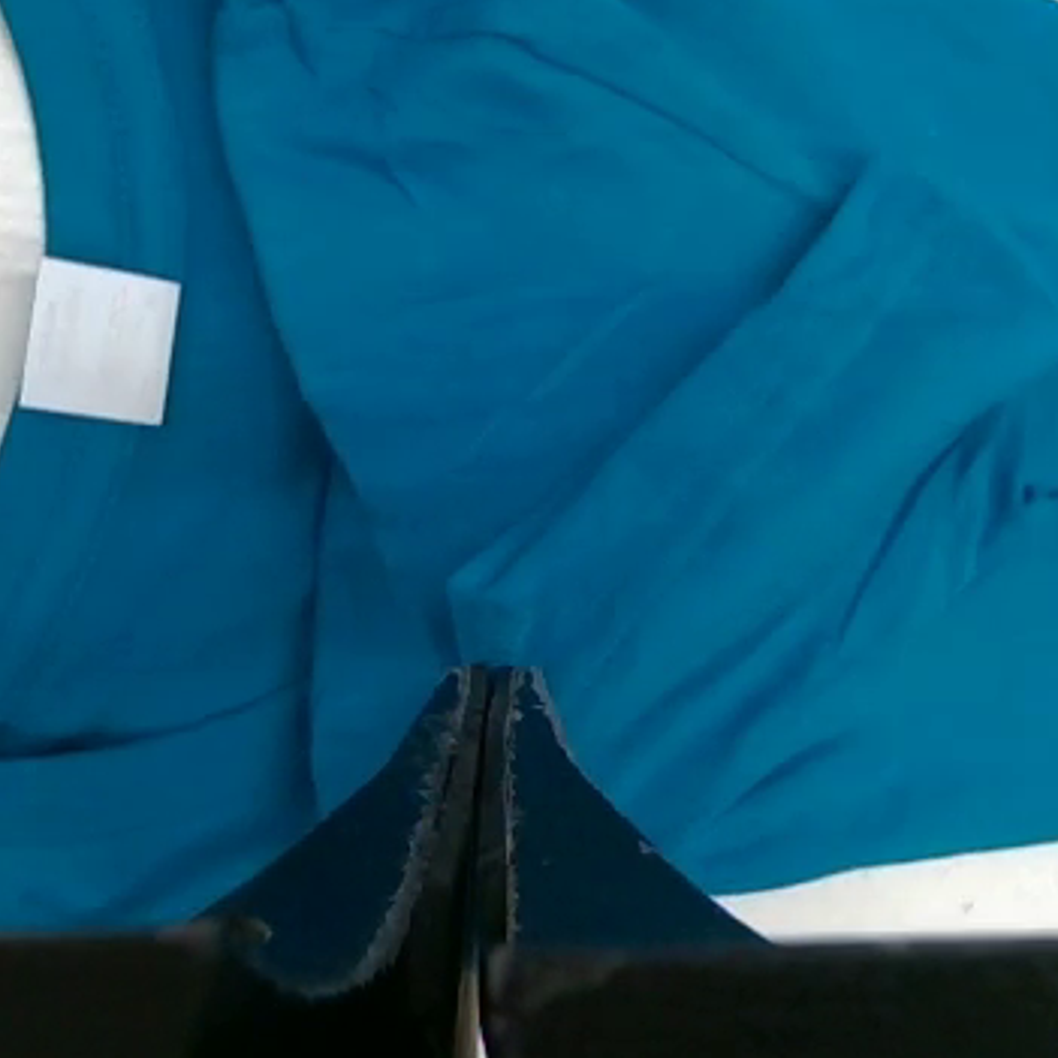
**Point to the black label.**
I can't answer that: there isn't a black label in the photo.

